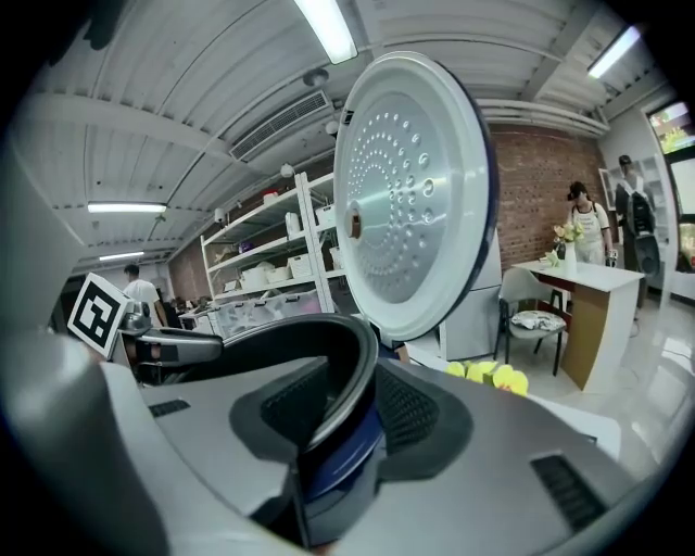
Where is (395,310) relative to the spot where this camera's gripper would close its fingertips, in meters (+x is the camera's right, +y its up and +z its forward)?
(0.047, 0.025, 0.038)

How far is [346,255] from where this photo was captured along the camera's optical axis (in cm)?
27.3

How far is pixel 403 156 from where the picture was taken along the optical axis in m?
0.103

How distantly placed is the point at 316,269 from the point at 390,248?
4.360 ft

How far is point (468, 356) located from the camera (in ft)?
3.914

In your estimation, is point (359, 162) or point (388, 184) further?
point (359, 162)

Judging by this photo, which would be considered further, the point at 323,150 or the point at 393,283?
the point at 323,150

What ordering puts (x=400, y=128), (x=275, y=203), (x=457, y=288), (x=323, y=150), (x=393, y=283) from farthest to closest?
1. (x=323, y=150)
2. (x=275, y=203)
3. (x=393, y=283)
4. (x=400, y=128)
5. (x=457, y=288)

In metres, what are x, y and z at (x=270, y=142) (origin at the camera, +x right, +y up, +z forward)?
(-0.895, 1.505, 1.391)

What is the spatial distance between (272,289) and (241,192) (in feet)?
5.945

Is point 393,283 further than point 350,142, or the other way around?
point 350,142

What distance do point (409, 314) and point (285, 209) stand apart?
196.0 cm

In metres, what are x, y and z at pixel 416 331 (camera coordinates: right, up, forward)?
(0.043, -0.036, 0.104)

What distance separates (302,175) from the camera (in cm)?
132.9

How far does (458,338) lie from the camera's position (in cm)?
119.7

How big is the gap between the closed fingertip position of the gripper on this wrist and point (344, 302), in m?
1.340

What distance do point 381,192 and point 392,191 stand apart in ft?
0.062

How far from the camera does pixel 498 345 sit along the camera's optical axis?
1.038 meters

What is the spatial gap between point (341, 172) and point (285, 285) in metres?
1.528

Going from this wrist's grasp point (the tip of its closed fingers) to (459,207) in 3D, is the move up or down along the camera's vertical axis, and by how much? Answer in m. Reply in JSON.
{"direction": "up", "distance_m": 0.086}

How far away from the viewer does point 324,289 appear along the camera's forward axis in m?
1.443

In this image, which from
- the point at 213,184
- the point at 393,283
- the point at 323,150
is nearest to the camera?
the point at 393,283

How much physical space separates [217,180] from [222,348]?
3.174 metres

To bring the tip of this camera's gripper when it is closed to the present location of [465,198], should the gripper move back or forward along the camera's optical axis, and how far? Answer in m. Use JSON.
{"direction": "back", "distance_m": 0.046}

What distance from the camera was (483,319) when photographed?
1117mm

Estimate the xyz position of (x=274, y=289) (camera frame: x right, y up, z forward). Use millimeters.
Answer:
(-884, -120, 1757)

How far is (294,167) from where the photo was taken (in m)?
1.853
